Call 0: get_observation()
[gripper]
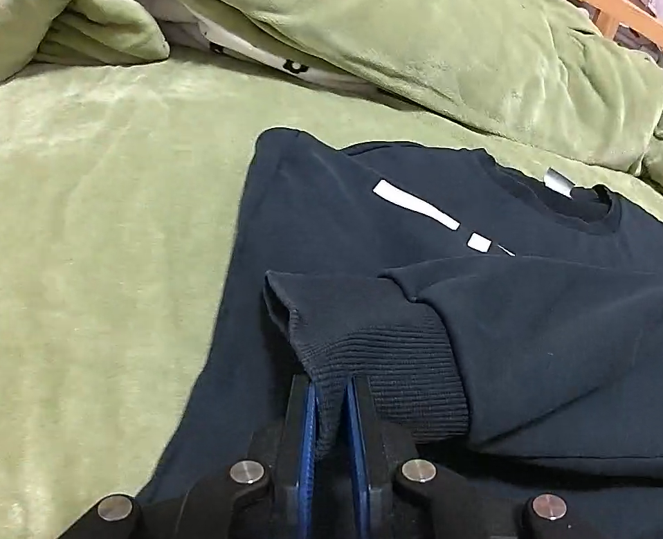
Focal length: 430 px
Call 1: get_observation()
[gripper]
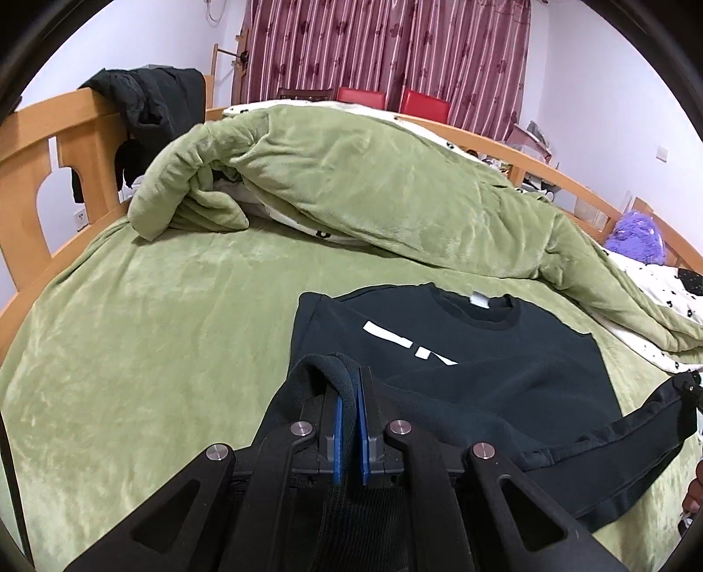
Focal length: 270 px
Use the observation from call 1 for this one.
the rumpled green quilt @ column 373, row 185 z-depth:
46 cm
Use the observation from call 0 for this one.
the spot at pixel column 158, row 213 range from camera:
25 cm
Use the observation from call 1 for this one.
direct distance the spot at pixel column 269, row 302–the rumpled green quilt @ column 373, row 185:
29 cm
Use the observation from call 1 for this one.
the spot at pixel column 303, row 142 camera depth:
42 cm
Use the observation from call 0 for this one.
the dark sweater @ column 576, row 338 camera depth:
18 cm
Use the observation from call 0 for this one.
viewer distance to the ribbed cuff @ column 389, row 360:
16 cm
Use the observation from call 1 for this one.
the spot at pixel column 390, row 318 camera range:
35 cm
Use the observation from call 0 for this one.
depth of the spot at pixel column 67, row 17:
38 cm
